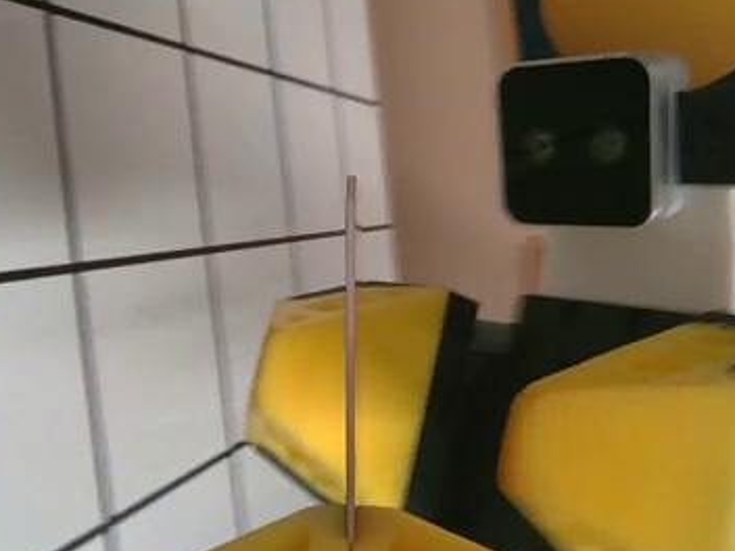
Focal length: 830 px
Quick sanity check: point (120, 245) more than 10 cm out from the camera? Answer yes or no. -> yes
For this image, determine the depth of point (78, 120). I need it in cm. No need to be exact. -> 32
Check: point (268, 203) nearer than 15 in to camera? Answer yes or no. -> no
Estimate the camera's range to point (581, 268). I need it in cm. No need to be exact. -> 21
